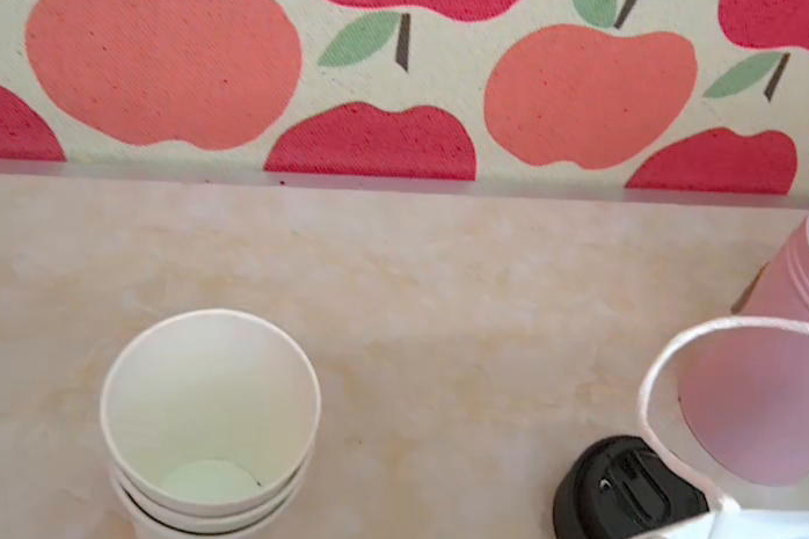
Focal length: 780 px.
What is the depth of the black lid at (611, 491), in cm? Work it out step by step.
Real size ≈ 7.5 cm
Opposite edges: (553, 513), (670, 470)
Apparent size = √((670 − 553)² + (513 − 470)²) = 125 px
Distance = focal length × real size / apparent size = 780 × 7.5 / 125 = 46.8 cm
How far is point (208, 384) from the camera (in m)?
0.37
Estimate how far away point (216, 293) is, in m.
0.54
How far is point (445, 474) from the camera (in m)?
0.49
